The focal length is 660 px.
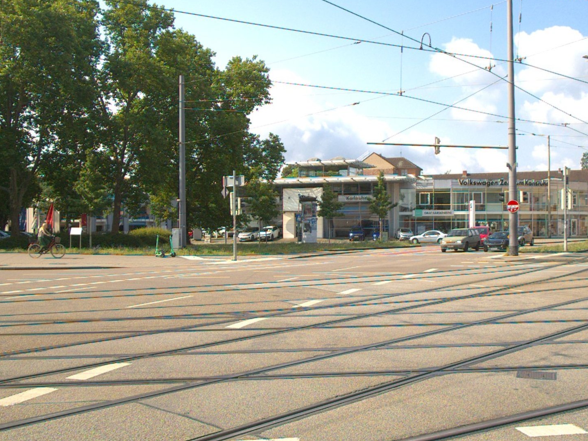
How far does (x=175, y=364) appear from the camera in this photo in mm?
7776

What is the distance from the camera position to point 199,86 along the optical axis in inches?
2072

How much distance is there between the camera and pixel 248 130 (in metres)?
69.0

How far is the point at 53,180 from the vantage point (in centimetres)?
5882

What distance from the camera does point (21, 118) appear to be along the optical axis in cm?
4652

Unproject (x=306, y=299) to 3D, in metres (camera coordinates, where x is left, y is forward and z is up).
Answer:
(-0.27, 14.57, -1.66)

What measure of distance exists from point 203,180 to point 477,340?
159 ft

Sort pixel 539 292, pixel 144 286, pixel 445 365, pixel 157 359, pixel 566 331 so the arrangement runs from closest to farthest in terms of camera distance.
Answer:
pixel 445 365, pixel 157 359, pixel 566 331, pixel 539 292, pixel 144 286

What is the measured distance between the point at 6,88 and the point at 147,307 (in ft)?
124

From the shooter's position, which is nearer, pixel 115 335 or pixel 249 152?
pixel 115 335

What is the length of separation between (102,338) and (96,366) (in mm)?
1840

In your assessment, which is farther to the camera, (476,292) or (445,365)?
(476,292)

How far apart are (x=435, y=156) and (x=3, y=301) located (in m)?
26.4

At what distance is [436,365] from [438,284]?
11.1 m

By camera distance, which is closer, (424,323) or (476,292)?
(424,323)

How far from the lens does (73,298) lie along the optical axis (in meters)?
15.8

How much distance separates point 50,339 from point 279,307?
15.5ft

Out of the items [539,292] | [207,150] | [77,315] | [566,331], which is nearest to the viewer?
[566,331]

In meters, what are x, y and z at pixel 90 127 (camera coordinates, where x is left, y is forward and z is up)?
(14.45, 47.19, 6.28)

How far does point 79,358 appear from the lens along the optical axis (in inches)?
324

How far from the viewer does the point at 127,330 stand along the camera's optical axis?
409 inches

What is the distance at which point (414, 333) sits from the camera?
950 centimetres

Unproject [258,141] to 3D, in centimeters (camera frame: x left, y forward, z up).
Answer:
(341, 6278, 714)
